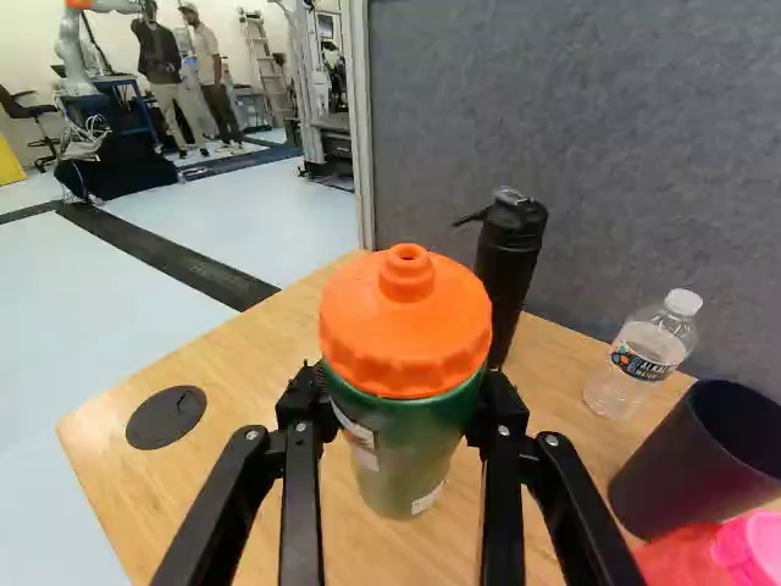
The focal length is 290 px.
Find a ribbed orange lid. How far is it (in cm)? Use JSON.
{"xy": [405, 311], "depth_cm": 9.6}
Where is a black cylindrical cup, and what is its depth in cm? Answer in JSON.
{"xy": [709, 464], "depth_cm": 20.3}
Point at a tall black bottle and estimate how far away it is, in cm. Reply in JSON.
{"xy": [514, 220], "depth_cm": 31.3}
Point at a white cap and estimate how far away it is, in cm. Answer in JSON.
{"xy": [685, 302], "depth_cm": 28.0}
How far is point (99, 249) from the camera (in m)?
2.155
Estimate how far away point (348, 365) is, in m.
0.096
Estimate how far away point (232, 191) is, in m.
3.182
